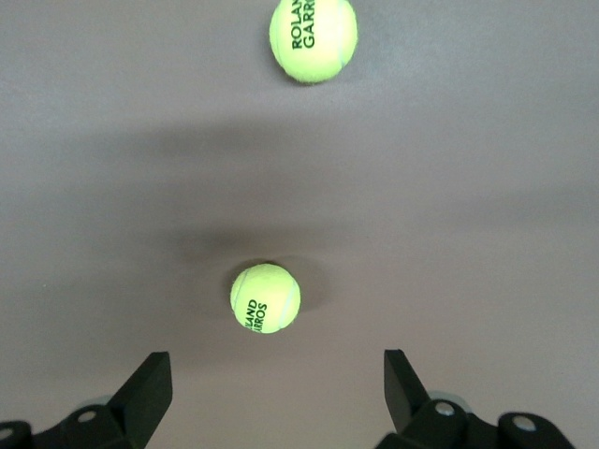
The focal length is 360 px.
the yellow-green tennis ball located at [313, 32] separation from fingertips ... 8.5 inches
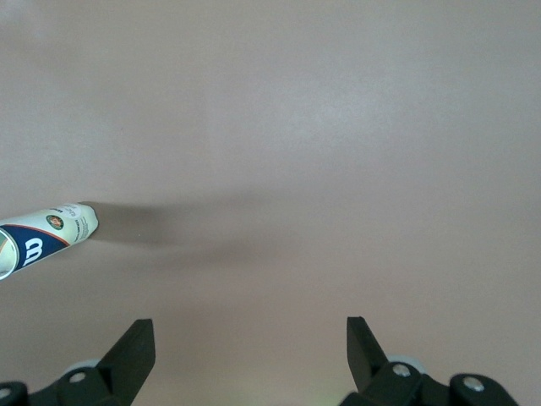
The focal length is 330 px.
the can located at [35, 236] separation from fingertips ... 17.3 inches
